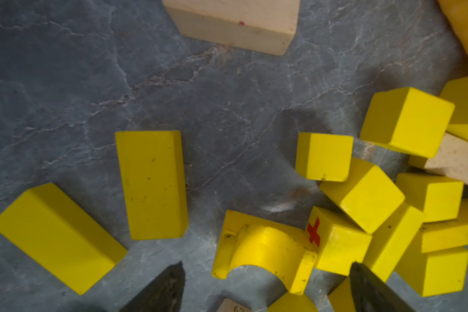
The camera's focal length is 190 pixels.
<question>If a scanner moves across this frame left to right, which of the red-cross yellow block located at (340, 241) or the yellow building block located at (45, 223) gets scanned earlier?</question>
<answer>the yellow building block</answer>
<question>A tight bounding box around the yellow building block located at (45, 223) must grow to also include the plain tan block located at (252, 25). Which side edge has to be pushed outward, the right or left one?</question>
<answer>right</answer>
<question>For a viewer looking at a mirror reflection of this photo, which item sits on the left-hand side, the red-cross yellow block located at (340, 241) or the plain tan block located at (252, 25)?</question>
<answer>the red-cross yellow block</answer>
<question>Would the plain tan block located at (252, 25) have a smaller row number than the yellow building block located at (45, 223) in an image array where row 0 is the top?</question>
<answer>yes</answer>
